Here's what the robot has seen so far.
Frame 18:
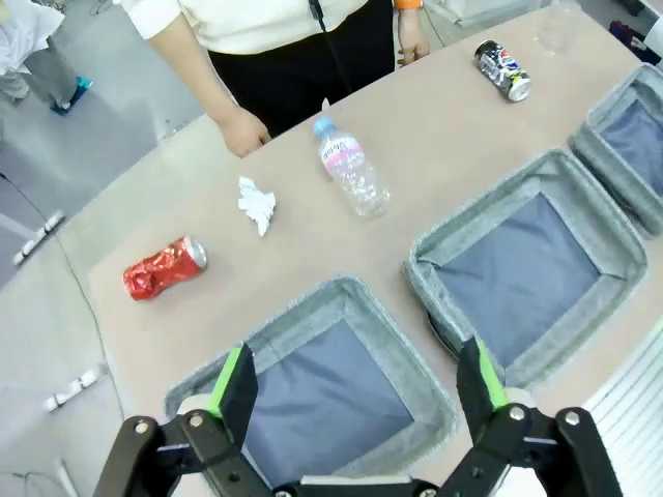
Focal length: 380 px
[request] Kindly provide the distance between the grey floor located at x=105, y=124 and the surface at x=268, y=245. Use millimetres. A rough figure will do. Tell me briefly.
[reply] roughly 1793 mm
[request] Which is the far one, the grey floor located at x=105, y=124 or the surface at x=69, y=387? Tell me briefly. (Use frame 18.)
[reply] The grey floor located at x=105, y=124 is farther.
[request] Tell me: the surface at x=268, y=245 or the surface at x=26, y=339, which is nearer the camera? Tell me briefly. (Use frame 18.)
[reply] The surface at x=268, y=245, I think.
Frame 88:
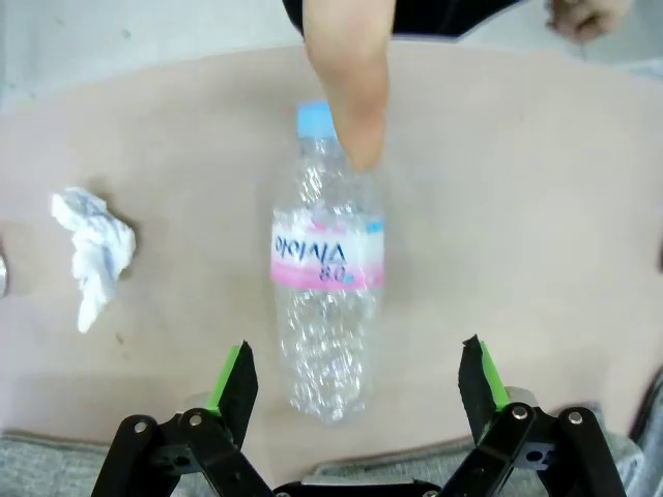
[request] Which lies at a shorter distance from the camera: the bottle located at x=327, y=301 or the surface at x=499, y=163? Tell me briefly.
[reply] That's the bottle located at x=327, y=301.
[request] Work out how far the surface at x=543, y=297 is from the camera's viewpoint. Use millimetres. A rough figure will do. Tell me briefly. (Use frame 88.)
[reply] It's about 239 mm away.
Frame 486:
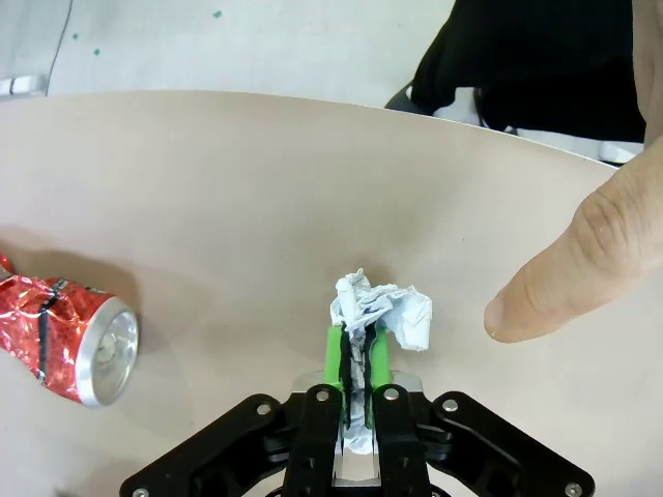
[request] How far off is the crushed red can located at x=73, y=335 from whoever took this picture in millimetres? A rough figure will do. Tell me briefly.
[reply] Around 117 mm.
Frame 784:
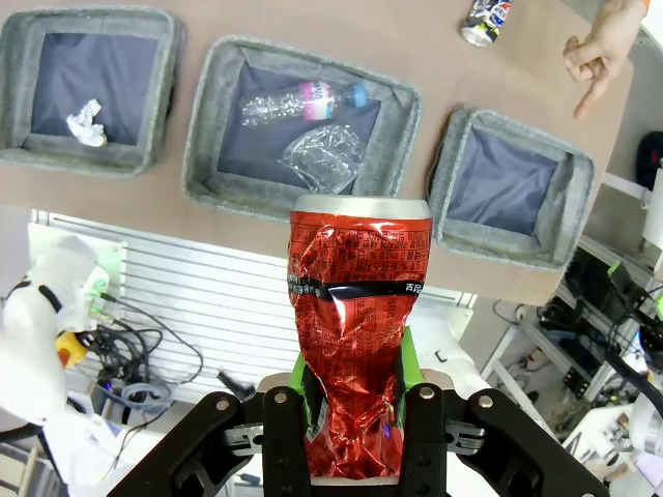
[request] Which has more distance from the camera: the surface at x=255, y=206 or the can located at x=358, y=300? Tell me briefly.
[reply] The surface at x=255, y=206 is further.
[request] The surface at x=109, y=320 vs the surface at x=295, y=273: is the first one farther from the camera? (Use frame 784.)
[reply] Yes.
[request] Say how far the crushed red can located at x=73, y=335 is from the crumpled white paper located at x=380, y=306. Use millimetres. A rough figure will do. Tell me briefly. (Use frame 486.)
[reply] I'd say 119 mm.
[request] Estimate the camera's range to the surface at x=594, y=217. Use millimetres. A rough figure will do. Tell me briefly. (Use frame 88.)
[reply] It's roughly 228 mm from the lens.
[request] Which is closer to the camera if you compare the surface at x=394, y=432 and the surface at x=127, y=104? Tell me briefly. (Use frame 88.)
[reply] That's the surface at x=127, y=104.
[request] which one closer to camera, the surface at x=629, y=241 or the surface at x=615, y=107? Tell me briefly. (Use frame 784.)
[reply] It looks like the surface at x=615, y=107 is nearer.
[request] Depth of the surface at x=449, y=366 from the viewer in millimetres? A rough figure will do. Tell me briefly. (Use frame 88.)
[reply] It's roughly 244 mm from the lens.
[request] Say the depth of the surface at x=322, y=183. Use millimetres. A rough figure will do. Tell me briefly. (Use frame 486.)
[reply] It's about 152 mm away.
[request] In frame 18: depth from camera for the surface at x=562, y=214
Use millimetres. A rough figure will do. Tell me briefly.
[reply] Looks like 473 mm.
